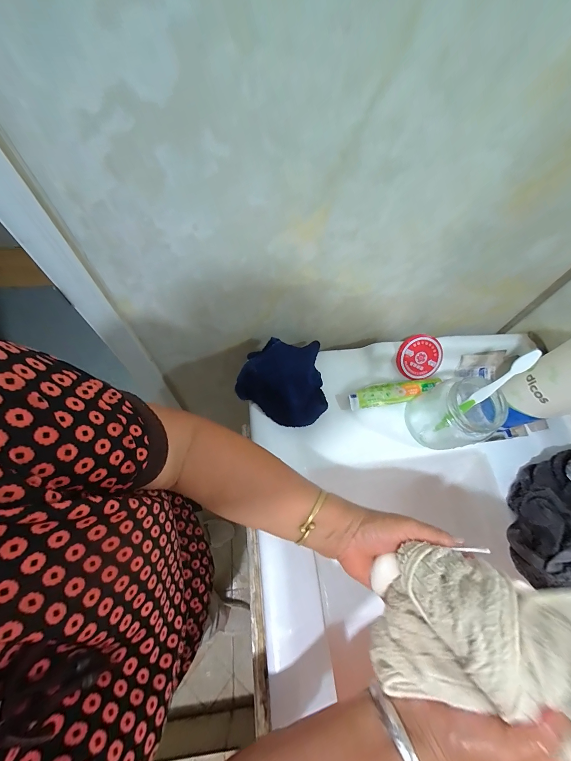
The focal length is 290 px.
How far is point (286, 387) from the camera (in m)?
0.36
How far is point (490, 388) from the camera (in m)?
0.34
